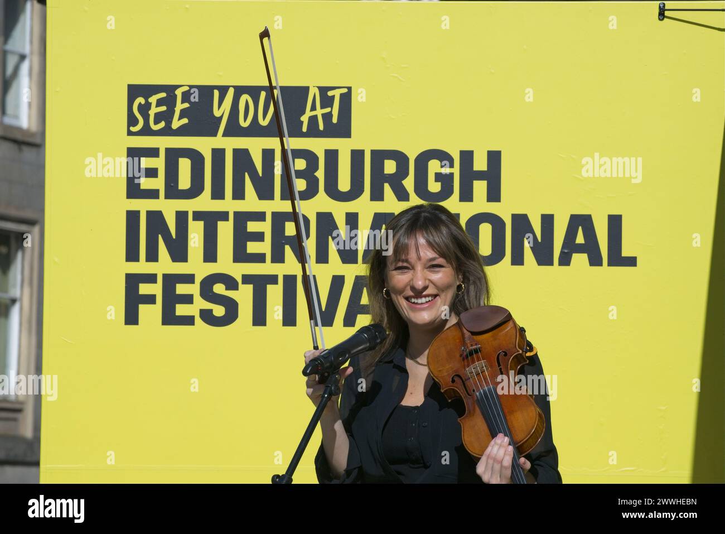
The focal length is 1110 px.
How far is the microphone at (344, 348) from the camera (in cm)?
324.6
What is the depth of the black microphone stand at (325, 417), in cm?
323.4
